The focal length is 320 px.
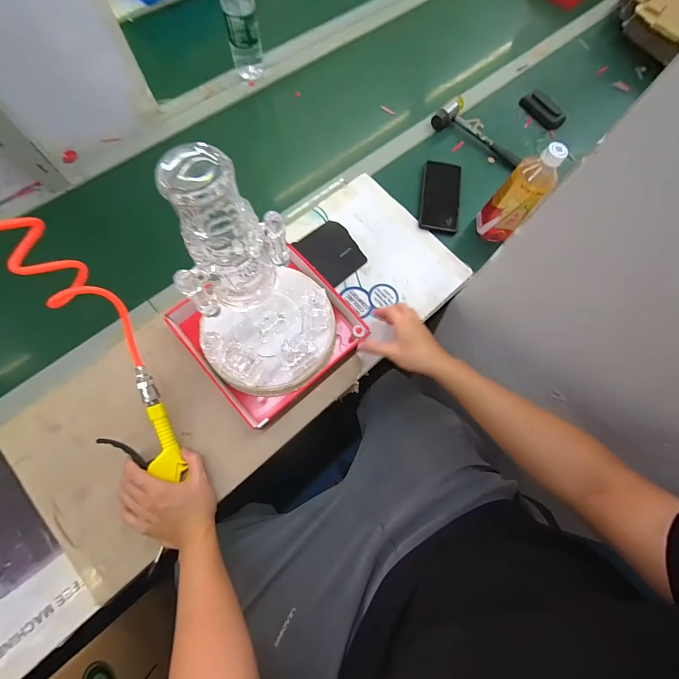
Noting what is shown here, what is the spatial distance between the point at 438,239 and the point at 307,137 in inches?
16.96

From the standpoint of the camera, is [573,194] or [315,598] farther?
[573,194]

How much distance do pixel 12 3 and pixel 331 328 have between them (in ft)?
2.15

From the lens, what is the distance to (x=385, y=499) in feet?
1.53

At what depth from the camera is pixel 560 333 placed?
566 mm

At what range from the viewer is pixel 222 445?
0.51m

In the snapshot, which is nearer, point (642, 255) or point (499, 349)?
point (642, 255)

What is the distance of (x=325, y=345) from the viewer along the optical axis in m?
0.51

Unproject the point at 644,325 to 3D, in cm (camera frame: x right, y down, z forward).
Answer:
(40.8, -1.9, 43.3)

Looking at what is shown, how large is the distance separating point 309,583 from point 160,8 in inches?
50.56

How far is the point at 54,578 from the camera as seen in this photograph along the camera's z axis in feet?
1.43

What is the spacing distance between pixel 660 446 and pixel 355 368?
44.7 centimetres

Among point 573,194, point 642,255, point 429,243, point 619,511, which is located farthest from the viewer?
point 429,243

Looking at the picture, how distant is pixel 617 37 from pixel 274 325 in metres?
1.18

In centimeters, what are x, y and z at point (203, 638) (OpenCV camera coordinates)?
(-13.5, 29.7, 32.1)

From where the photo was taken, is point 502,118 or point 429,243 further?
point 502,118

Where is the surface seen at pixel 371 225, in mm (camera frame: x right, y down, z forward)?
(64, -225, 639)

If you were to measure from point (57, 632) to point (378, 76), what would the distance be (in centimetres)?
114.2

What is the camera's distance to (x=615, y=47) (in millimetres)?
838

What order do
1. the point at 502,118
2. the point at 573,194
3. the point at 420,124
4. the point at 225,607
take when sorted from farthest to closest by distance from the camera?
the point at 502,118
the point at 420,124
the point at 573,194
the point at 225,607

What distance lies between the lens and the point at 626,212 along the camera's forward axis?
410mm

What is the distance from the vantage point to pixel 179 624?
0.34 metres

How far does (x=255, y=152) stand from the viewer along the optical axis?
75.8 centimetres
